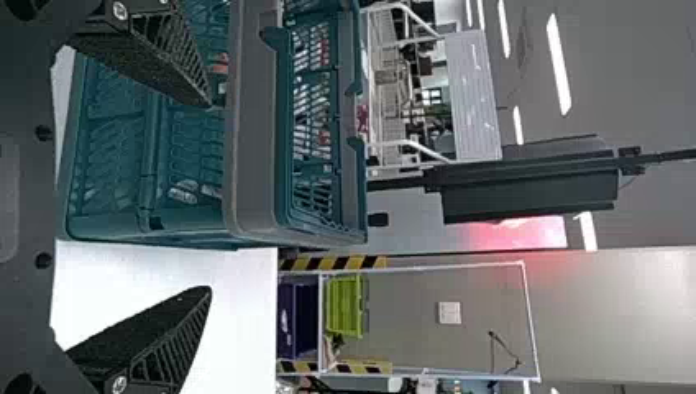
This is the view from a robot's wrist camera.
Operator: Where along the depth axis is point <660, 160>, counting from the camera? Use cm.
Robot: 135.2 cm.
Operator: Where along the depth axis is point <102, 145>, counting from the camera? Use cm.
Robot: 35.8 cm.
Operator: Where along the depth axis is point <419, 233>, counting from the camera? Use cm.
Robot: 228.9 cm.
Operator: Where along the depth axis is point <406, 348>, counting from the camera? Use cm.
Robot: 214.2 cm.
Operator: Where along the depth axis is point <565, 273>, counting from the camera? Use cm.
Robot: 202.1 cm.
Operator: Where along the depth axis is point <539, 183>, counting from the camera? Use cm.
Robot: 150.1 cm.
